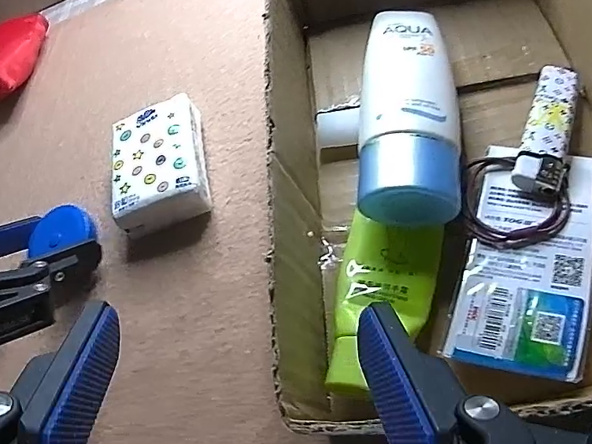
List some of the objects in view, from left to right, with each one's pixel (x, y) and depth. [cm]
- green tube: [398, 266]; 19.2 cm
- white sunscreen bottle: [409, 139]; 19.0 cm
- patterned lighter: [539, 170]; 18.3 cm

